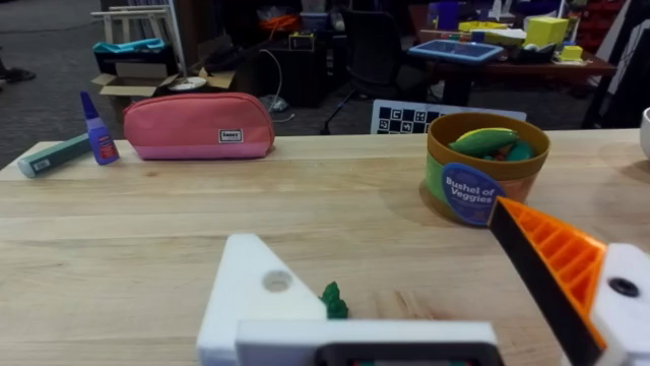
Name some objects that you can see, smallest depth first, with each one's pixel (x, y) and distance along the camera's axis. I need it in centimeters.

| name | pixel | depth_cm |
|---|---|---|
| green toy vegetable | [336, 308] | 34.0 |
| brown toy bucket | [517, 179] | 40.2 |
| green toy vegetable | [483, 142] | 44.2 |
| green toy vegetable | [521, 150] | 44.6 |
| white bowl | [645, 122] | 54.4 |
| pink pencil case | [225, 125] | 58.3 |
| purple glue bottle | [105, 150] | 60.2 |
| yellow box | [569, 53] | 144.4 |
| blue tray | [451, 51] | 144.8 |
| yellow box | [542, 31] | 146.8 |
| black and white checkerboard | [388, 117] | 166.6 |
| black office chair | [378, 67] | 217.2 |
| white bowl | [184, 83] | 299.6 |
| cardboard box | [221, 79] | 306.3 |
| cardboard box | [139, 80] | 308.5 |

